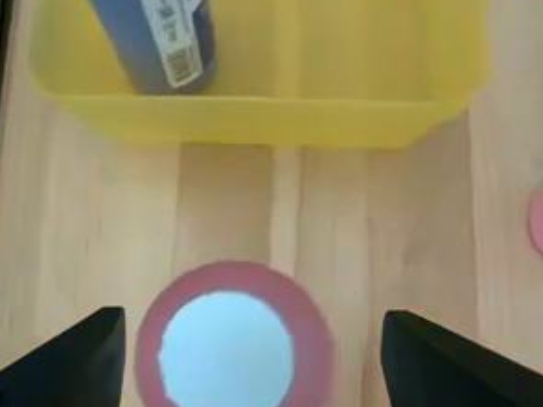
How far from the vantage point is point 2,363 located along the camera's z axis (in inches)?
10.65

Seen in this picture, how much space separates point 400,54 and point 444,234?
0.309ft

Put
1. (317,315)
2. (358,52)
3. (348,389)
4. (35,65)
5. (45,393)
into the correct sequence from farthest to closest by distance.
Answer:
(358,52) > (348,389) > (35,65) > (317,315) > (45,393)

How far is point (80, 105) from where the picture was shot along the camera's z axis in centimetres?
24.2

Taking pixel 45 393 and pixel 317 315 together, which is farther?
pixel 317 315

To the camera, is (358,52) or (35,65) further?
(358,52)

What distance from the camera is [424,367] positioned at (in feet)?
0.301

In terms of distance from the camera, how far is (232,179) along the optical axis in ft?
0.970

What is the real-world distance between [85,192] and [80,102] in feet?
0.225

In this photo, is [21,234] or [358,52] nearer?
[21,234]

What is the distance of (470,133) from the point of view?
0.303 meters

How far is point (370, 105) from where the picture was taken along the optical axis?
0.236m

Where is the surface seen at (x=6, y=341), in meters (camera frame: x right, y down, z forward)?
(-0.129, 0.067, 0.273)

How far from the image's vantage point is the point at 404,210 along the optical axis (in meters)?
0.292

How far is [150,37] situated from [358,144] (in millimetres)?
112

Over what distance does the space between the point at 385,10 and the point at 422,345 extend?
0.260 meters

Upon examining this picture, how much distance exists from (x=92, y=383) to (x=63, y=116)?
250mm

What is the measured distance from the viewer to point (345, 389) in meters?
0.270

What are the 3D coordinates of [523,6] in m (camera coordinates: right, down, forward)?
(0.125, -0.098, 0.320)

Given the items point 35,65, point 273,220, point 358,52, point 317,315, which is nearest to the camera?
point 317,315

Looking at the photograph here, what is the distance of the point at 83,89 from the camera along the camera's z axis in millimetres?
297

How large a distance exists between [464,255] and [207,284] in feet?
0.616

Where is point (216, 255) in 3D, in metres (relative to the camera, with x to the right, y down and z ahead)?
(-0.027, 0.025, 0.286)
